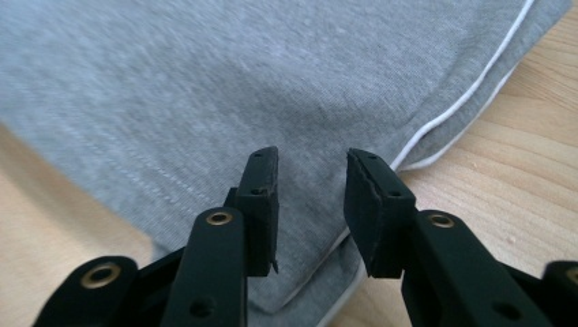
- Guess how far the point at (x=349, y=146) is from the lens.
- 11.4 cm
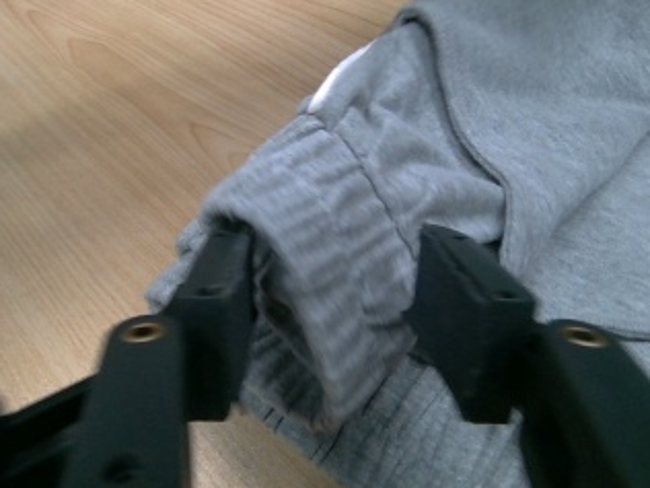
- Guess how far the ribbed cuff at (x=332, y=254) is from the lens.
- 10.0 cm
